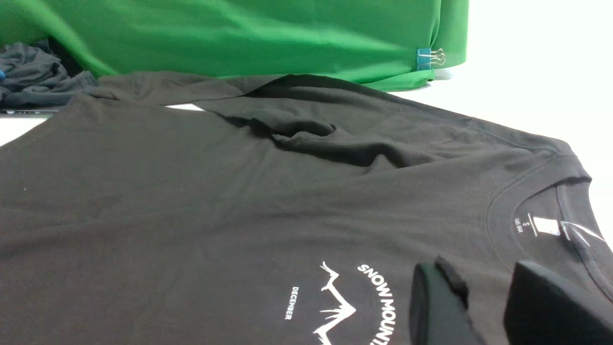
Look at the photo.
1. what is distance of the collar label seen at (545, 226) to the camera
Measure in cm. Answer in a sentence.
I'd say 38.8cm.
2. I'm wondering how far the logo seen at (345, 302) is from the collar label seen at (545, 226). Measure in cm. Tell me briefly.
Approximately 19.9cm.
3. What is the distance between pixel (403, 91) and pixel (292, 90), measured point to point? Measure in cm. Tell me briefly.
Roughly 16.6cm in a straight line.
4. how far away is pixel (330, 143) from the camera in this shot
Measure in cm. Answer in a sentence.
I'd say 49.7cm.
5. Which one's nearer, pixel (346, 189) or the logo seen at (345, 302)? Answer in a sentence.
That would be the logo seen at (345, 302).
